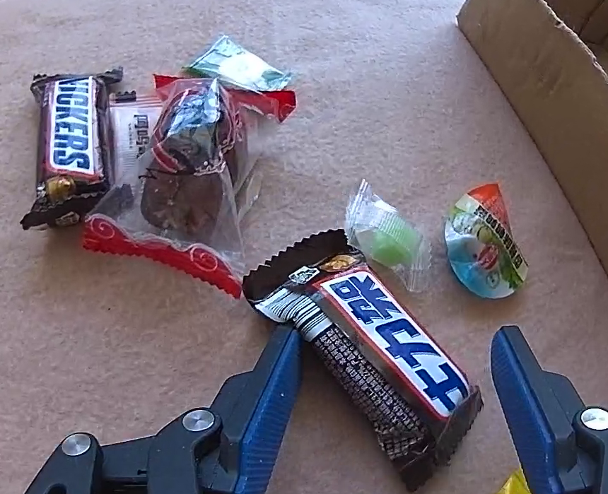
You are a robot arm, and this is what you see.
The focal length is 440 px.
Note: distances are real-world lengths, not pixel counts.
| the spot at pixel (106, 278)–the spot at pixel (542, 459) distance | 5.2 inches. |
| the spot at pixel (182, 17) depth value | 7.5 inches. |
| the spot at pixel (345, 59) vs the spot at pixel (106, 278) depth delta | 2.4 inches. |
| Euclidean the spot at pixel (78, 104)–the spot at pixel (557, 10) | 11.8 inches. |
